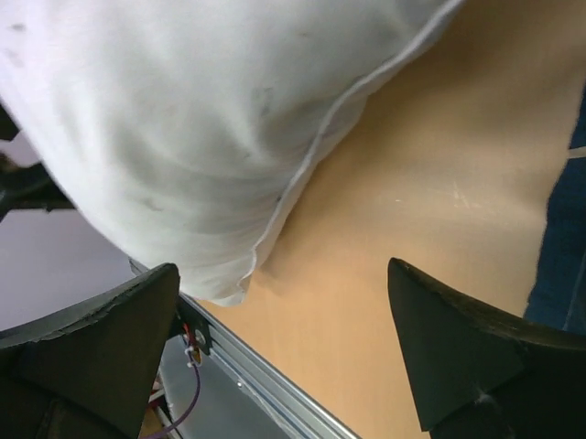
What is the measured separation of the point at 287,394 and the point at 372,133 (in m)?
0.327

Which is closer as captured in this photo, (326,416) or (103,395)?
(103,395)

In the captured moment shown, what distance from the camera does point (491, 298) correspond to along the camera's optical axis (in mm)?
187

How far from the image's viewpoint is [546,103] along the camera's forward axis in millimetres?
145

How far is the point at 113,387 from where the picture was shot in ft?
0.315

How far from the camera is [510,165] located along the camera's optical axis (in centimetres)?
16.2

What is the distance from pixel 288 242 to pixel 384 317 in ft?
0.354

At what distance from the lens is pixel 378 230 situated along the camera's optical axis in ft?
0.772

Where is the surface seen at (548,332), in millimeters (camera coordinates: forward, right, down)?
(75, 53, 23)

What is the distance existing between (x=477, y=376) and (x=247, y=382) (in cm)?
47.9

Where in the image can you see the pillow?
(183, 118)

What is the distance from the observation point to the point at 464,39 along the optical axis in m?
0.162

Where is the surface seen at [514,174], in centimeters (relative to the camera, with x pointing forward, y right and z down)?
(16.2, 9.9, -2.2)

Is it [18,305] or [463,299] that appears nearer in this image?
[463,299]

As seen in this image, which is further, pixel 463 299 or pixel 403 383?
pixel 403 383

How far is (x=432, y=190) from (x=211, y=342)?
48.0 cm

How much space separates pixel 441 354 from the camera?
0.095 meters

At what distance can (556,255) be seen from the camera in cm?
15.7
